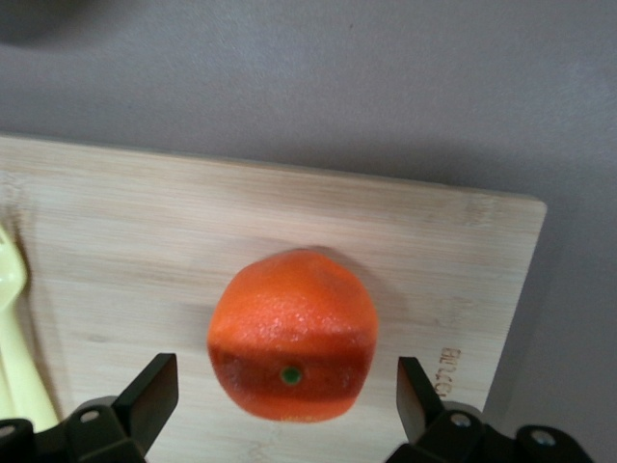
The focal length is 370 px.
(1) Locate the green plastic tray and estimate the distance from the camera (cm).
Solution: green plastic tray not found
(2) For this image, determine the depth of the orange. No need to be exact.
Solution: 14 cm
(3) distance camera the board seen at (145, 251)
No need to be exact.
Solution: 19 cm
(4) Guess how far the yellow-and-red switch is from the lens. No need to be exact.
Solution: not in this picture
